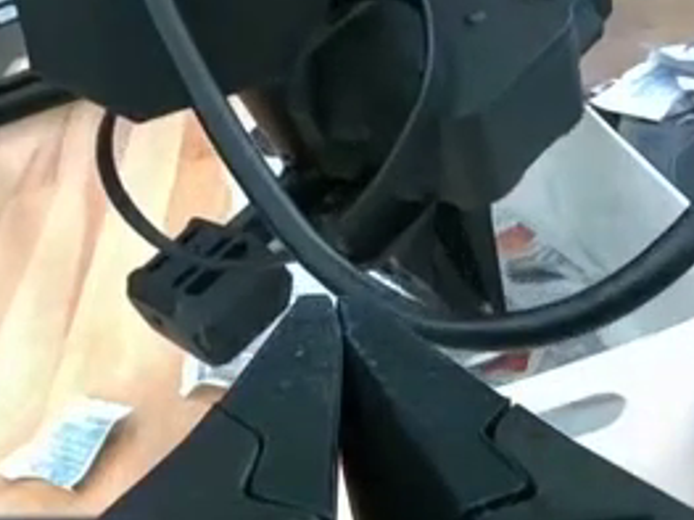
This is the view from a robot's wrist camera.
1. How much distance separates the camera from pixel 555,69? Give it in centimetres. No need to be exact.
Approximately 21 centimetres
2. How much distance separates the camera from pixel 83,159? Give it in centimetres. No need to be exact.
Approximately 62 centimetres
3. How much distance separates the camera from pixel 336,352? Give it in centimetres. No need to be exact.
Approximately 9 centimetres
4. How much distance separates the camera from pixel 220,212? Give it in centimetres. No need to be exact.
Approximately 49 centimetres
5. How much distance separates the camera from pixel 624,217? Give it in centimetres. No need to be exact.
Approximately 30 centimetres
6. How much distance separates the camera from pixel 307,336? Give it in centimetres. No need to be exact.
Approximately 9 centimetres
